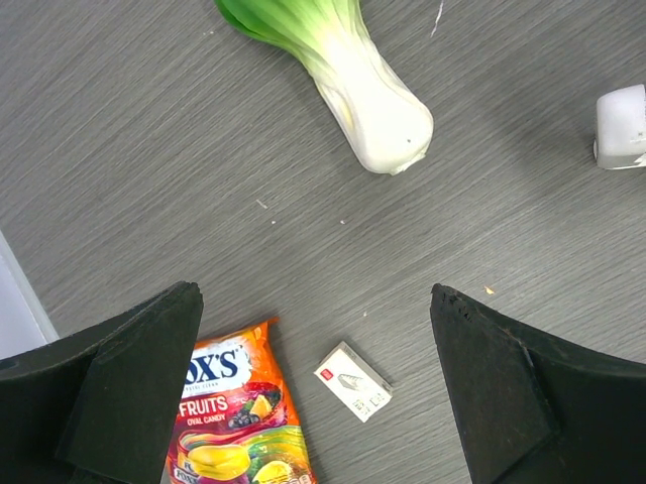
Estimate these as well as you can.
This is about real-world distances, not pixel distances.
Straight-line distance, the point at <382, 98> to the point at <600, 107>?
Close to 0.114 meters.
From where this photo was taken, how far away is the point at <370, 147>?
Approximately 0.243 meters.
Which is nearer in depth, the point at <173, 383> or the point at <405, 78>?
It looks like the point at <173, 383> is nearer.
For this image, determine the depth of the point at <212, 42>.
Roughly 0.317 meters from the viewpoint.
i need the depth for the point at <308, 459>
It's 0.314 meters away.
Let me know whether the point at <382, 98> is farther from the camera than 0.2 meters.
yes
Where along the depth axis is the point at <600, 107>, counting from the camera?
It's about 0.169 meters away.
